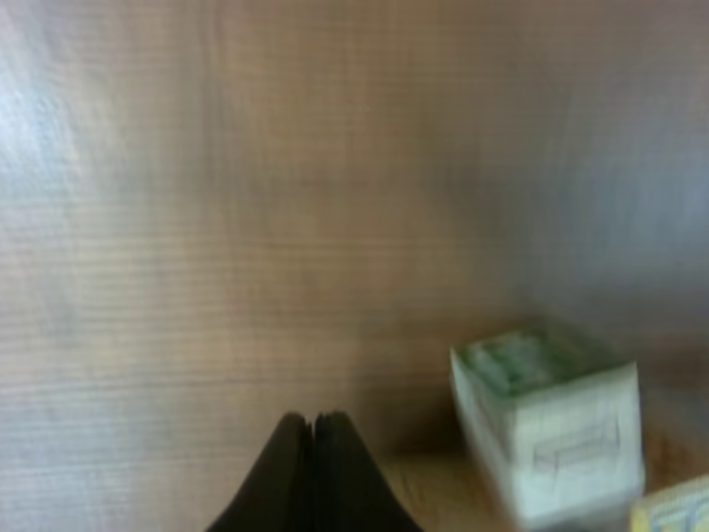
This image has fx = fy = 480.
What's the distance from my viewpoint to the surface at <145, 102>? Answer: 10.2 cm
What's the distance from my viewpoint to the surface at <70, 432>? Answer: 11.6 cm
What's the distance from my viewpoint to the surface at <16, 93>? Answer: 9.7 cm
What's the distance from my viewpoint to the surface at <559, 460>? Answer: 10.3 cm
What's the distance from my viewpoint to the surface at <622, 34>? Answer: 11.6 cm
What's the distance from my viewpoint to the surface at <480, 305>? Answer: 12.5 cm
